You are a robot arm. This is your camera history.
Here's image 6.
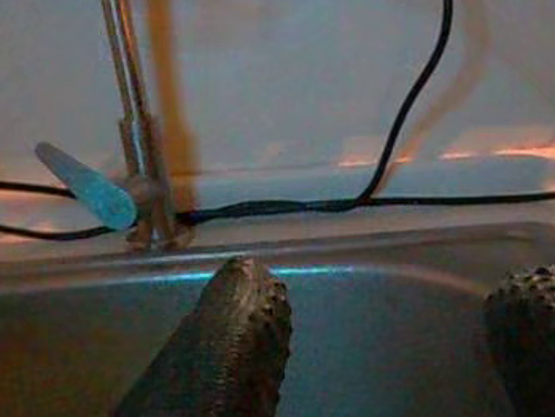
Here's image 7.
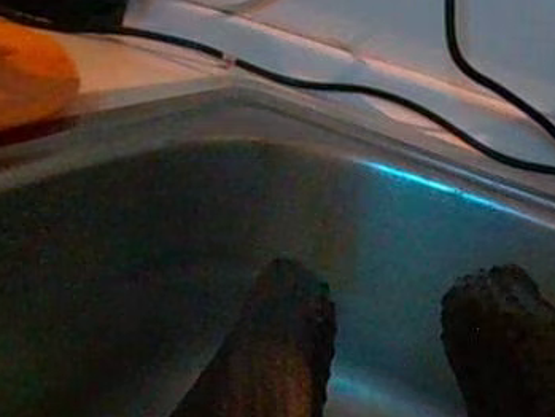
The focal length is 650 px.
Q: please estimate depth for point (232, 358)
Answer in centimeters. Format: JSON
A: {"estimate_cm": 7}
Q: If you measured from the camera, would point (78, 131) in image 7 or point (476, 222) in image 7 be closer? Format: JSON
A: {"estimate": "point (78, 131) in image 7"}
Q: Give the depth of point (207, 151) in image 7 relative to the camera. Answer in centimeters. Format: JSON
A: {"estimate_cm": 36}
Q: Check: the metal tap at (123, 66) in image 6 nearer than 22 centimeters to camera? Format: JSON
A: {"estimate": false}
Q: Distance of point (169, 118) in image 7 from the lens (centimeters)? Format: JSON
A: {"estimate_cm": 37}
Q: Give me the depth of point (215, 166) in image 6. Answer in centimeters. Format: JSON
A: {"estimate_cm": 48}
